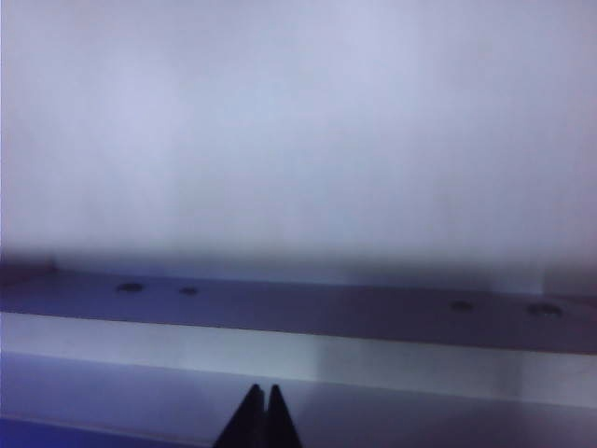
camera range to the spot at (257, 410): 8.8 centimeters
